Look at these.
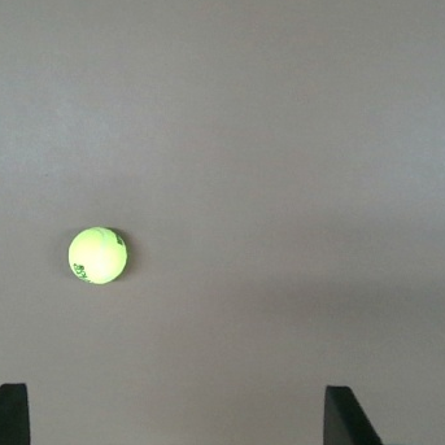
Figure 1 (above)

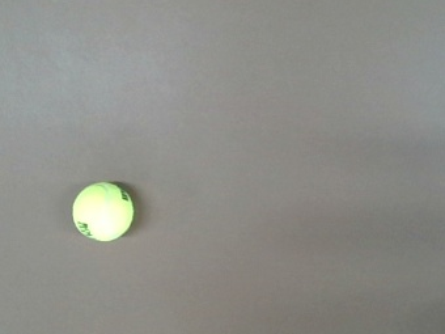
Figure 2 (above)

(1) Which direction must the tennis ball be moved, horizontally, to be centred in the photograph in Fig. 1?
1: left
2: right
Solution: 2
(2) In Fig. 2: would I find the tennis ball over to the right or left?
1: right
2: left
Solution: 2
